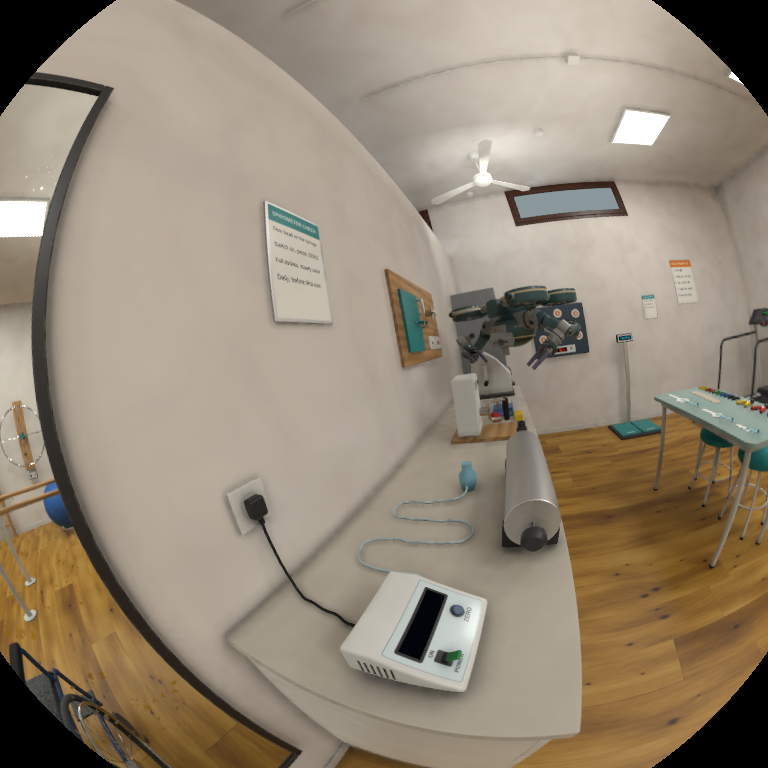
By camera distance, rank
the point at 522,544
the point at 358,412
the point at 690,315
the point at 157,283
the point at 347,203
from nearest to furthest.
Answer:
the point at 157,283 < the point at 522,544 < the point at 358,412 < the point at 347,203 < the point at 690,315

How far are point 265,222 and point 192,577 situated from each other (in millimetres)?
720

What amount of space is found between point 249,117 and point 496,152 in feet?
9.15

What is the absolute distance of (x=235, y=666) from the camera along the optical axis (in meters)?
0.28

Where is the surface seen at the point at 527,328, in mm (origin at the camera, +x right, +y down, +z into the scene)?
(807, -312, 1427)

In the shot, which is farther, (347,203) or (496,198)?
(496,198)

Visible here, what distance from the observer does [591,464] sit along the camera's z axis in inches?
82.68

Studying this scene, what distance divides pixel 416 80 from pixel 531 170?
1978 mm

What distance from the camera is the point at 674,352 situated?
228.4 centimetres

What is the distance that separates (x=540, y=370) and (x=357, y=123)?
10.832 feet

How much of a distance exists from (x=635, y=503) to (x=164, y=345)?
2.54 metres

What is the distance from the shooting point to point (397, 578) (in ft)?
1.21

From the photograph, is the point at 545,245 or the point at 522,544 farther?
the point at 545,245

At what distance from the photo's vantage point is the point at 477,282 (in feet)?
10.81

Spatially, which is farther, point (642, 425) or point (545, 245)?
point (545, 245)

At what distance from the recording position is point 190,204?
1.180 feet

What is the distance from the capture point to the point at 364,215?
1069mm

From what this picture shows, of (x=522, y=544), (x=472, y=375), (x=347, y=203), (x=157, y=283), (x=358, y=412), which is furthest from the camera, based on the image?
(x=472, y=375)

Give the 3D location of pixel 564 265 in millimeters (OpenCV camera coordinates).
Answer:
(2247, -1475, 2800)

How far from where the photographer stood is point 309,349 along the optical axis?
0.67 metres

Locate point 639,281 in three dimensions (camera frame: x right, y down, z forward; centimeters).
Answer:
(326.3, -130.9, 238.2)

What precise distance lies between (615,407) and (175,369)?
410.8 centimetres

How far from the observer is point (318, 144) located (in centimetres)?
76.8
